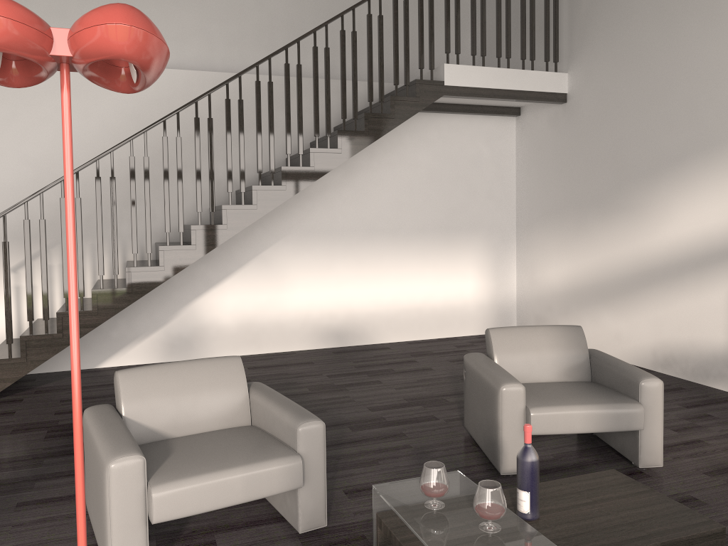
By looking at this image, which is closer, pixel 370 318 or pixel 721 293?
pixel 721 293

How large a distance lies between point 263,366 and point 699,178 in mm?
4311

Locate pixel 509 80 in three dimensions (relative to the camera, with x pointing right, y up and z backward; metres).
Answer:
(1.53, 1.76, -6.62)

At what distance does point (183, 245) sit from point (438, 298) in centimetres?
325

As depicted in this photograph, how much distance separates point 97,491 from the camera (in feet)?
8.60

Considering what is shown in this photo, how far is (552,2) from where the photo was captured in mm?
7081

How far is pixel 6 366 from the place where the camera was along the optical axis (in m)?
5.13

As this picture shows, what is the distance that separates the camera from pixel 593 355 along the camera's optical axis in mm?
4087

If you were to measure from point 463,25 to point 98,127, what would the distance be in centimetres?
502

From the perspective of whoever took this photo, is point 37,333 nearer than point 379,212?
Yes

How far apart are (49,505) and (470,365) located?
2494 mm

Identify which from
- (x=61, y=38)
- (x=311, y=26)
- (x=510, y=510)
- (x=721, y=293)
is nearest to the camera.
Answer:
(x=61, y=38)

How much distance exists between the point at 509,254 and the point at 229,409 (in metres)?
5.29

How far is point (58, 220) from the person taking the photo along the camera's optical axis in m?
6.11

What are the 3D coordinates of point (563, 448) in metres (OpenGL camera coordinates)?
(1.24, -1.24, -3.91)

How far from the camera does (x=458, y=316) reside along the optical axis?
766cm

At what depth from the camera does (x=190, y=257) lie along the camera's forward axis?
5588mm

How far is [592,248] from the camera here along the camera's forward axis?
657 centimetres

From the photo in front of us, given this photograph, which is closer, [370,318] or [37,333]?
[37,333]

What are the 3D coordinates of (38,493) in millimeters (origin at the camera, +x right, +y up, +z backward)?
(-1744, -1312, -3371)

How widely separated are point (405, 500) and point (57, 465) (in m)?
2.41

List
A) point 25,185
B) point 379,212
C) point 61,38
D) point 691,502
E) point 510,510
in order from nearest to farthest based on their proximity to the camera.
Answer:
point 61,38, point 510,510, point 691,502, point 25,185, point 379,212

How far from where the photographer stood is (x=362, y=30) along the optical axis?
8.14m
